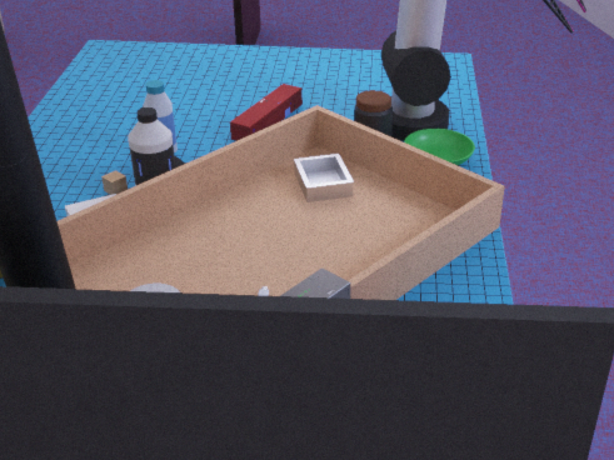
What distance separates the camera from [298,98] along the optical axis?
1683mm

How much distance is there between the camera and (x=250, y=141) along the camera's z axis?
1.43 meters

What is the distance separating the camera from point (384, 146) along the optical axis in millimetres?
1433

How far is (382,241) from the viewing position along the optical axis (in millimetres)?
1303

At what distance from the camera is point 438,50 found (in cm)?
151.0

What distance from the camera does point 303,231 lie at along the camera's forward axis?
1.33 metres

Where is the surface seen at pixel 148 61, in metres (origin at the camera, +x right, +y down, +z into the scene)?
(-0.336, -0.358, 1.885)

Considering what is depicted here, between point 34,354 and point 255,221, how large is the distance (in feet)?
2.08

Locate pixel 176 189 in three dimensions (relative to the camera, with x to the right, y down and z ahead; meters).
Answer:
(-0.200, -0.062, 1.355)

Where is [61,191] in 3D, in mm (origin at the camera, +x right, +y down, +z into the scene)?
(-397, -62, 1445)

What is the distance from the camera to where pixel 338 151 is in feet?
5.00

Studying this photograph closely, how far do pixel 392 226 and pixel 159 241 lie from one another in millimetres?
354

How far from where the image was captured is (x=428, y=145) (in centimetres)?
154.5

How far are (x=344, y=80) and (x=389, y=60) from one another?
0.880ft

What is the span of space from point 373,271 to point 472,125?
0.61 metres

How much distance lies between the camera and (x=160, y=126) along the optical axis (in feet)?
4.54
